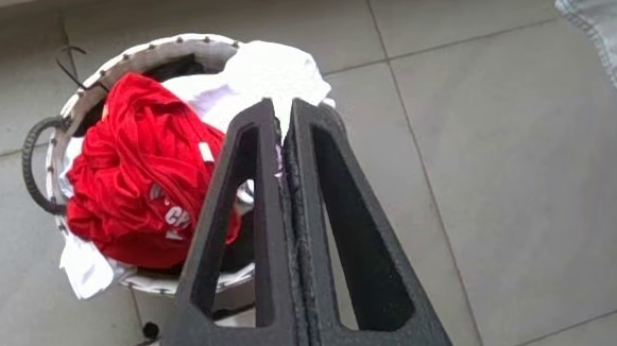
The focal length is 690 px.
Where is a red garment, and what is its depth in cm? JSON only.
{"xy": [140, 172], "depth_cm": 86.6}
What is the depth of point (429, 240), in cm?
137.3
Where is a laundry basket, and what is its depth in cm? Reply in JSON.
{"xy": [211, 48], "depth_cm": 101.2}
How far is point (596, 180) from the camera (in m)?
1.452
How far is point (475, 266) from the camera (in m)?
1.376
